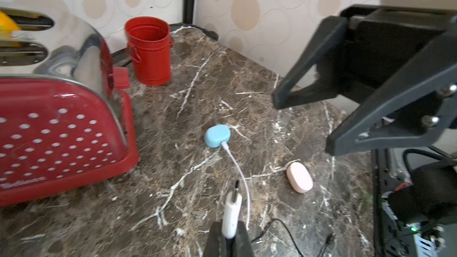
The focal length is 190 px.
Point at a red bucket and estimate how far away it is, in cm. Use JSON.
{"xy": [147, 31], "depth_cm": 44.9}
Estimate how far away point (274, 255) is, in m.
0.318
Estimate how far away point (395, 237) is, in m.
0.376
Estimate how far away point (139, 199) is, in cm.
31.8
